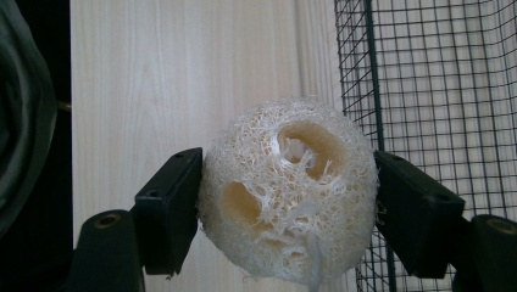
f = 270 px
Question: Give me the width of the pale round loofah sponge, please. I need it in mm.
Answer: 55

